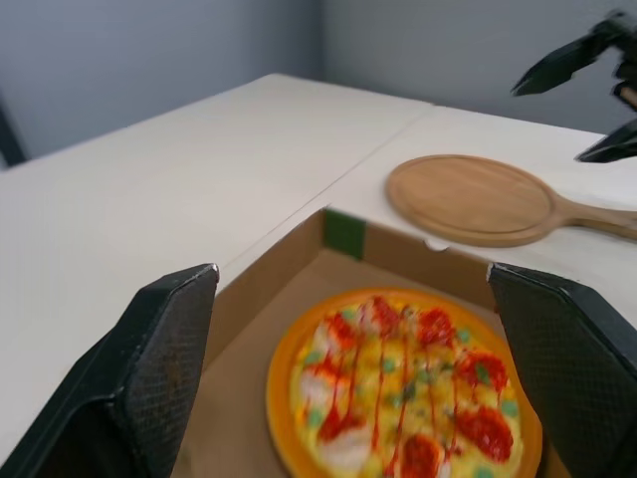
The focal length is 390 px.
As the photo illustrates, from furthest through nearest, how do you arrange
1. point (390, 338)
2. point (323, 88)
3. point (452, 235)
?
point (323, 88) → point (452, 235) → point (390, 338)

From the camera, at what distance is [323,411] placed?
0.783 feet

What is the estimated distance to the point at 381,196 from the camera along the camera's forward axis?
48.6cm

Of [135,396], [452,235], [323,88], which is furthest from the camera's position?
[323,88]

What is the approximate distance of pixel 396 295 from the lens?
31.3 cm

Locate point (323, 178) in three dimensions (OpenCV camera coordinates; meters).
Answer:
(0.006, -0.081, 0.524)

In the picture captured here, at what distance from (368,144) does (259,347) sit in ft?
1.33

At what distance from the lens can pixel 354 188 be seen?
500 millimetres

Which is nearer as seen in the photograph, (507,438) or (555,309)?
(555,309)

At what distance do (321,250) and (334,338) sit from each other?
4.92 inches

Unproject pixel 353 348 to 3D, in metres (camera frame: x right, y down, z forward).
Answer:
(0.024, 0.076, 0.274)

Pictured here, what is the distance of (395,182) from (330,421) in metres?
0.33

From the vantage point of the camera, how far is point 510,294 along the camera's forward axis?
9.1 cm

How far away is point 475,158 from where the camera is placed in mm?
545

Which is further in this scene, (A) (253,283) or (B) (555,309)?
(A) (253,283)

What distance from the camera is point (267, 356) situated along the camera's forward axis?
0.29 meters

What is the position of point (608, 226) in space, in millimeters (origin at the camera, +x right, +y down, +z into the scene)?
(307, -14, 409)

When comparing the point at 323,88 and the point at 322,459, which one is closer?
the point at 322,459

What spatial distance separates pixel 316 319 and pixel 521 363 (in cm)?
21.8

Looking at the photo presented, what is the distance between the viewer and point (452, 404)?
23.8 centimetres

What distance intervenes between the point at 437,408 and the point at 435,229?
0.21 metres

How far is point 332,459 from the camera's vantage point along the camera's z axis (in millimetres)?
217

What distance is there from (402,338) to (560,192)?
1.124ft
